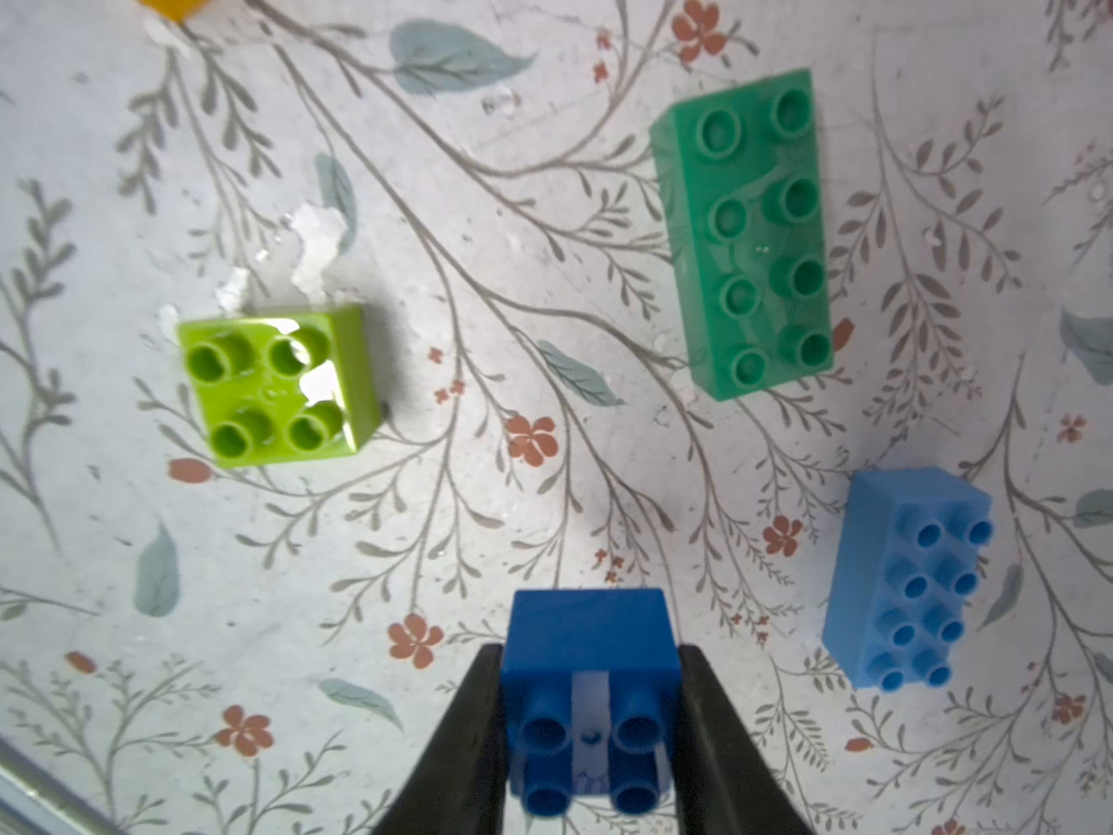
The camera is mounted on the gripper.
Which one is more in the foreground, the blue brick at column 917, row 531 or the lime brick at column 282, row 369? The lime brick
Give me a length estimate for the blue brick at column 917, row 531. Roughly 2.7 inches
